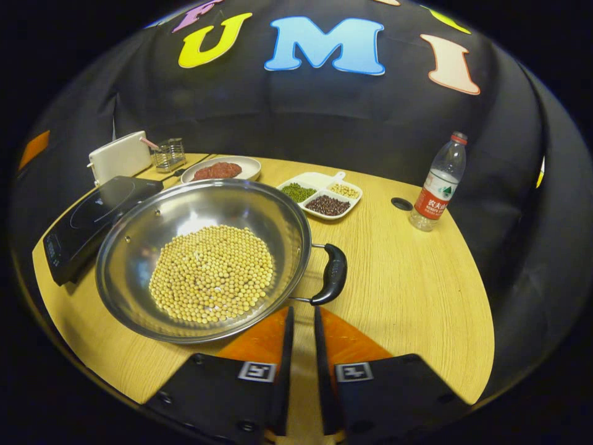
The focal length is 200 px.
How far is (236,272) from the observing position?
0.740 ft

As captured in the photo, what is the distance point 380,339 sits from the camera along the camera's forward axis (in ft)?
0.57

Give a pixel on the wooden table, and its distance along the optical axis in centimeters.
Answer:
(416, 297), 22.1 centimeters

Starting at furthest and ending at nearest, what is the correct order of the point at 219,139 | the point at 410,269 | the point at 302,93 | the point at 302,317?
the point at 219,139
the point at 302,93
the point at 410,269
the point at 302,317

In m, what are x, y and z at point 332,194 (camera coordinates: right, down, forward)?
(0.077, -0.067, 0.415)

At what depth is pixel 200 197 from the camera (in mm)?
286

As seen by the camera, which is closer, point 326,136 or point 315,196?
point 315,196

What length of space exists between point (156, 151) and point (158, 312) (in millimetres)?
579

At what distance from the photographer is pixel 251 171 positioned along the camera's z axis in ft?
1.68

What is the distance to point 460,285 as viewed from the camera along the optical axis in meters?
0.23

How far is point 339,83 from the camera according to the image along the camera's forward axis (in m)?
0.43

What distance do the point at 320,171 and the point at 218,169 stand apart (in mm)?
290

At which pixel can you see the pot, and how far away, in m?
[198, 260], 0.233 m

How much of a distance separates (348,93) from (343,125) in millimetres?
119

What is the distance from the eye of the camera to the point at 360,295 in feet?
0.76

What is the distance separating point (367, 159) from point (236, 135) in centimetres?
45.8

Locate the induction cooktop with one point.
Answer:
(93, 216)

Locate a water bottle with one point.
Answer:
[437,186]

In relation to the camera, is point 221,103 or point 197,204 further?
point 221,103

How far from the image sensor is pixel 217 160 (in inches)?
20.88

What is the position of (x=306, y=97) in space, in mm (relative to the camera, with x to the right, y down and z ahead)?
(23, -423, 486)
